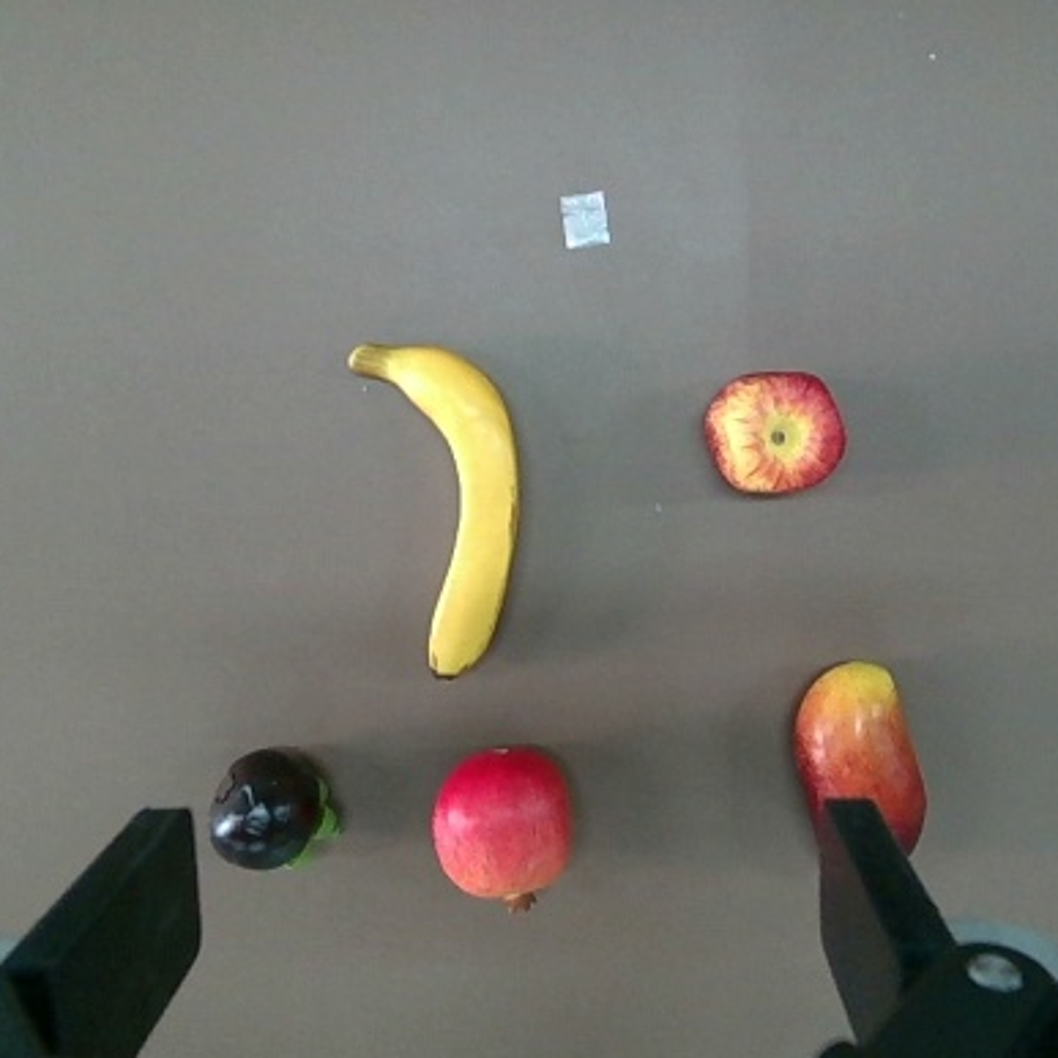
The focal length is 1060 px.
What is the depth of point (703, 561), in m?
0.61
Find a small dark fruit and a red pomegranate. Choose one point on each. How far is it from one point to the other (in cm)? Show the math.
Small dark fruit: pixel (266, 807), depth ≈ 56.9 cm
Red pomegranate: pixel (507, 818), depth ≈ 55.6 cm
Difference across the image ≈ 13.1 cm
Depth difference = 56.9 − 55.6 = 1.3 cm
Distance = √(difference across the image² + depth difference²) = √(13.1² + 1.3²) = 13.2 cm
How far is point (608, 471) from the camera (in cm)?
60.6
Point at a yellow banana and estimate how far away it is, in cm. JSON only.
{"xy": [466, 501], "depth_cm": 57.9}
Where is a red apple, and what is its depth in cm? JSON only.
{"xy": [772, 433], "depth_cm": 54.9}
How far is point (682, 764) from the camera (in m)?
0.61
